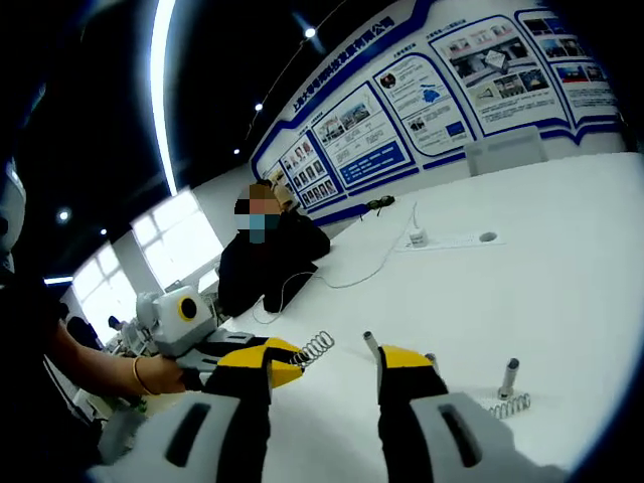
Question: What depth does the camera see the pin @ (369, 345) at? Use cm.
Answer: 22.9cm from the camera.

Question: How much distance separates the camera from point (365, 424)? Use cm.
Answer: Around 16.7cm.

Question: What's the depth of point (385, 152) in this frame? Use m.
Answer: Roughly 2.191m from the viewpoint.

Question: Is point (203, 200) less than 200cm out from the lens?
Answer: no

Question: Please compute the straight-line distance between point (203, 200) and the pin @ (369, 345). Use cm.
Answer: Just about 488.6cm.

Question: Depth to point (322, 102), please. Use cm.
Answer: 231.6cm or so.

